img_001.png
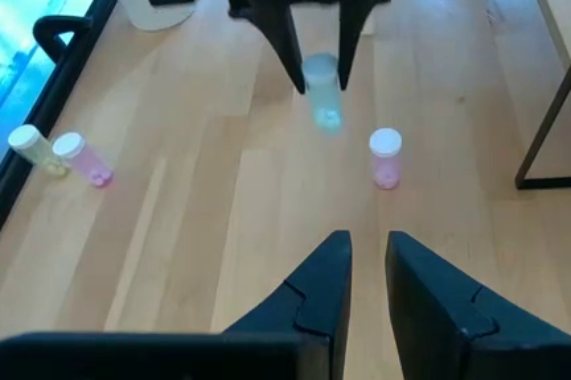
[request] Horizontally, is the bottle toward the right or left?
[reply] left
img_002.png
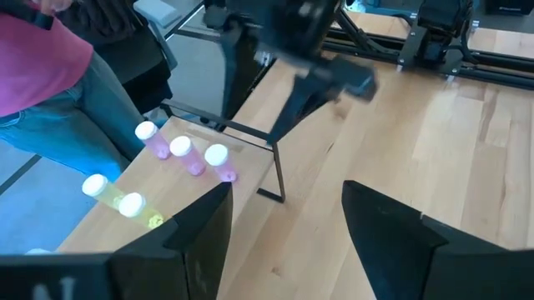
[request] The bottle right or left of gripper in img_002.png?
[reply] left
